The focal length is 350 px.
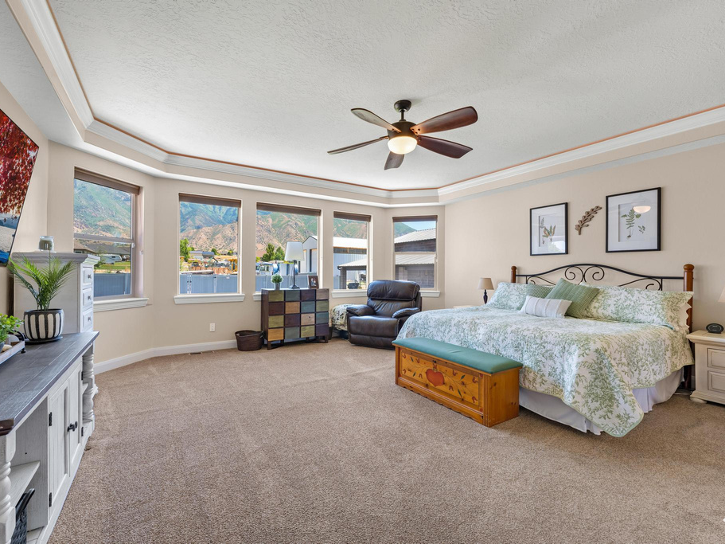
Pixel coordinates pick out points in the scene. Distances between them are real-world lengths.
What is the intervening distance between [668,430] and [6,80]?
5139mm

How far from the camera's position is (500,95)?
2.98 meters

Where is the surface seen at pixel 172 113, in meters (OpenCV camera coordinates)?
(-1.78, -1.48, 3.22)

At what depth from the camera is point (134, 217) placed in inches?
173

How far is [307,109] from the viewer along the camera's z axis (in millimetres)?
3181

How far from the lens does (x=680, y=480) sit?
2.02 m

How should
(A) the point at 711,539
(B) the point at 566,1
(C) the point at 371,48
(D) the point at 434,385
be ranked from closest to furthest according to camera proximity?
(A) the point at 711,539, (B) the point at 566,1, (C) the point at 371,48, (D) the point at 434,385

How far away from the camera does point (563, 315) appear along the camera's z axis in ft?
12.3

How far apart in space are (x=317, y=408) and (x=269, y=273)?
3.09 meters

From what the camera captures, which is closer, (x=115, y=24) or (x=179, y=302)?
(x=115, y=24)

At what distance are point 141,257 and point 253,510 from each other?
378 centimetres

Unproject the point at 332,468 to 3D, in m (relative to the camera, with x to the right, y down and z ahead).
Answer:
(-0.18, 1.17, 2.08)

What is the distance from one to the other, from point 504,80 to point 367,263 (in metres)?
4.20

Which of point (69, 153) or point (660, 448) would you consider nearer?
point (660, 448)

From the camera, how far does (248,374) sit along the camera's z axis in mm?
3870

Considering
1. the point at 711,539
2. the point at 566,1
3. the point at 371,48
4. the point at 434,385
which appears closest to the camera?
the point at 711,539

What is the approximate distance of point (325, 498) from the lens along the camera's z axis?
181 centimetres

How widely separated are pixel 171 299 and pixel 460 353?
3.83 meters

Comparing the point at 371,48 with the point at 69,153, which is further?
the point at 69,153

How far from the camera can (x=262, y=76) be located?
264cm

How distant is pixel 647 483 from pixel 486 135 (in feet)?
10.6

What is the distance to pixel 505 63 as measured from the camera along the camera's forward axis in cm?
252

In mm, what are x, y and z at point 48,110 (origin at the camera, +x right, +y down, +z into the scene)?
(-2400, -1231, 2593)
